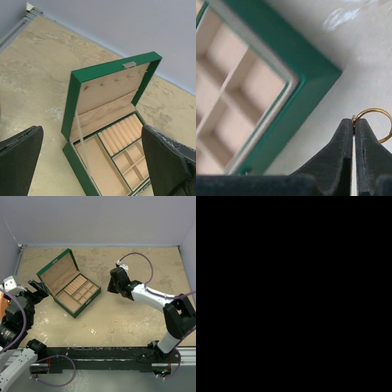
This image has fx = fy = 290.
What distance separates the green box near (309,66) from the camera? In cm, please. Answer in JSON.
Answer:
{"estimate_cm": 20.7}
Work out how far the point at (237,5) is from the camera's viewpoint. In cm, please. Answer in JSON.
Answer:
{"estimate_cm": 22.0}
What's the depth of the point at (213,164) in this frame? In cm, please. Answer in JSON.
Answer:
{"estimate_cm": 25.8}
